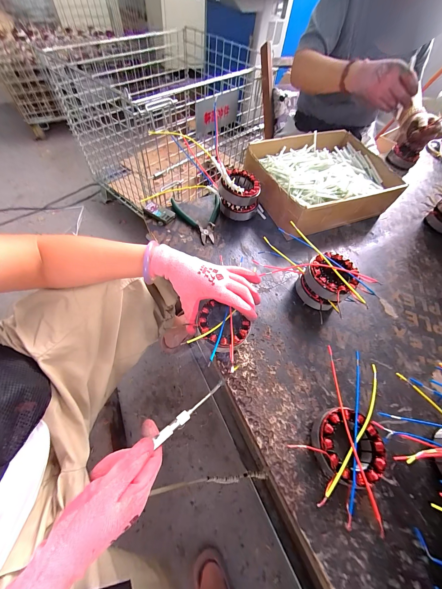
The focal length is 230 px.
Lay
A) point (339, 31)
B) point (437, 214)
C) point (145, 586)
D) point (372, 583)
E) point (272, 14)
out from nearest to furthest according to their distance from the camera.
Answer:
1. point (372, 583)
2. point (145, 586)
3. point (437, 214)
4. point (339, 31)
5. point (272, 14)

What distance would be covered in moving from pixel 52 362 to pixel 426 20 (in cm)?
129.8

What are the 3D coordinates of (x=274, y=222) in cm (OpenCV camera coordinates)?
(12.5, -16.9, 52.9)

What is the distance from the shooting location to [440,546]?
0.276 m

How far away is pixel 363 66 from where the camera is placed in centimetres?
52.9

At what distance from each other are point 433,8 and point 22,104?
2.026m

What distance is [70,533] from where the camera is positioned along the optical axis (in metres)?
0.194

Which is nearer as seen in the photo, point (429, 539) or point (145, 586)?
point (429, 539)

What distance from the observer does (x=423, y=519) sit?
11.41 inches

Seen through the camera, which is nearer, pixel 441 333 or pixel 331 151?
pixel 441 333

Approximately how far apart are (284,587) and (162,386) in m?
0.637

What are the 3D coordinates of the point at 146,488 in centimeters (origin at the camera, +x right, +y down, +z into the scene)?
(-7.8, 20.3, 23.7)

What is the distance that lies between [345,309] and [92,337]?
46.9 cm

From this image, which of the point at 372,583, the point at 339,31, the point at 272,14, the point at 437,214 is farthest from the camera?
the point at 272,14

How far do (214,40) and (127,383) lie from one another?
1.670 meters

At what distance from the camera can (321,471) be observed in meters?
0.304

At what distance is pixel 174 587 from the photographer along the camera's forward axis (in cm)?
47.0

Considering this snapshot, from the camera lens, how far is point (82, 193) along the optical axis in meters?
1.373

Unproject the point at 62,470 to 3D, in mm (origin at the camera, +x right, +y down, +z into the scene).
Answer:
(-243, 270, 348)

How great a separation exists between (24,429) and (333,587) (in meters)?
0.418

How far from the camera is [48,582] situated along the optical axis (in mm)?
181

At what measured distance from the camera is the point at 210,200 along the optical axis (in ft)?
1.818
